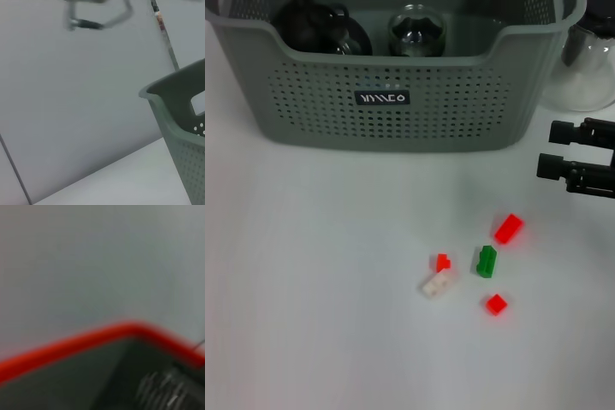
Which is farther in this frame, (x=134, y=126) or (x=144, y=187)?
(x=134, y=126)

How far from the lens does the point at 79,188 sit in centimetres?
83.0

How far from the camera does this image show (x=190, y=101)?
0.520 meters

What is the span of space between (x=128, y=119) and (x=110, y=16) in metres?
0.220

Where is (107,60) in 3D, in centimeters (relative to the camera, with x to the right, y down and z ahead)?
(1.0, -8.7, 88.7)

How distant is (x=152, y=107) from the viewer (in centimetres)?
45.3

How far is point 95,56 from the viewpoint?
88.0 cm

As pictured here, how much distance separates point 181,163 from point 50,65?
0.468 meters

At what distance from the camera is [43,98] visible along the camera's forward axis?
0.865 m

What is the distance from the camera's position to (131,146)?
3.038 ft

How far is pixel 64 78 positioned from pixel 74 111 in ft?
0.236

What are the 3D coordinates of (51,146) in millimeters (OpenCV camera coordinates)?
(-102, 90, 883)

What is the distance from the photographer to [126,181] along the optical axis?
0.772 m

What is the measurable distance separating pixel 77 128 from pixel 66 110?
0.146 feet

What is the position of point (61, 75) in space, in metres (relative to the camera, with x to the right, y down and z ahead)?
(-0.082, -0.055, 0.868)

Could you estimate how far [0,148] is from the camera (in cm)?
85.7

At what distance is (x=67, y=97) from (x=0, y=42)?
0.167 m

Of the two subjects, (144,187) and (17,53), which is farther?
(17,53)

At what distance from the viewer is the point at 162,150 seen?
0.841 m

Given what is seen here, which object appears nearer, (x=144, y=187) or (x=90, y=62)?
(x=144, y=187)

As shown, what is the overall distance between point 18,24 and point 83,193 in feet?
1.120
